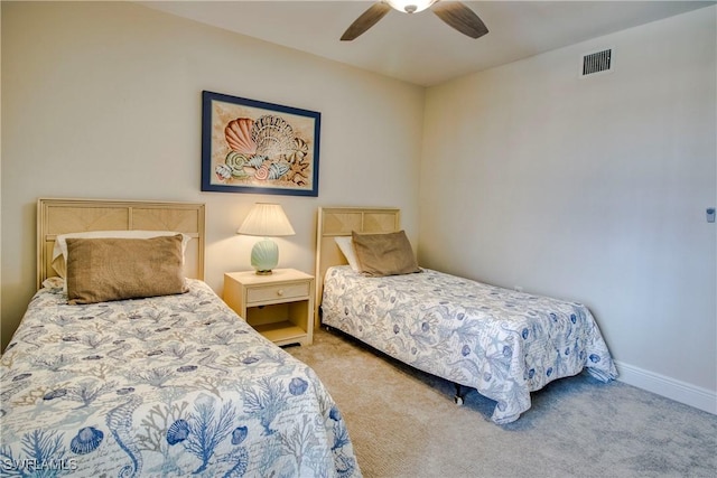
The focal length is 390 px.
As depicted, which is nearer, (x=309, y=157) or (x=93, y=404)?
(x=93, y=404)

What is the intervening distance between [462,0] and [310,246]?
7.35ft

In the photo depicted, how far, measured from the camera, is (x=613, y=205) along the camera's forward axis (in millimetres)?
2807

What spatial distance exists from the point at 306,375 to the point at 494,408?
4.75 feet

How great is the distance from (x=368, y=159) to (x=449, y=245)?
1.21 m

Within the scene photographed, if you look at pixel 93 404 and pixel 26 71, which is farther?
pixel 26 71

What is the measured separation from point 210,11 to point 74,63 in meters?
0.94

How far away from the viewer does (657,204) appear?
2605mm

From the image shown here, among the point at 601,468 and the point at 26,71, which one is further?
the point at 26,71

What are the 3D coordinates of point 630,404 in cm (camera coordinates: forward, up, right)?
(244, -103, 169)

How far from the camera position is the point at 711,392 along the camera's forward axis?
2.39 metres

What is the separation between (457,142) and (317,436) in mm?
3280

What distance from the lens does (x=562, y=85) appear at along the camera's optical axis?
3084mm

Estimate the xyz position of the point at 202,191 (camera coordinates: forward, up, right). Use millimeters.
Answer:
(3023, 364, -1208)

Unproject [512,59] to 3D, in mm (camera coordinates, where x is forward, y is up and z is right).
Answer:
(3359, 1539, 1323)

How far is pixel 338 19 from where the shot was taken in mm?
2764

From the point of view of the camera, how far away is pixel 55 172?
2.49 metres

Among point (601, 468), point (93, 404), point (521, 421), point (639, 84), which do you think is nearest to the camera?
point (93, 404)

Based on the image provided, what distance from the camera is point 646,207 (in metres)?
2.65

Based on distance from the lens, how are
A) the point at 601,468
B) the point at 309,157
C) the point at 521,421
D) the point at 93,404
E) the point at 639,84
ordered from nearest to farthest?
1. the point at 93,404
2. the point at 601,468
3. the point at 521,421
4. the point at 639,84
5. the point at 309,157

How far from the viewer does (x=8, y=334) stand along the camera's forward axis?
245 cm

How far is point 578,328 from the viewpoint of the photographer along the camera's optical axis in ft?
8.66

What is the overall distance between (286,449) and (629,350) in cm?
260
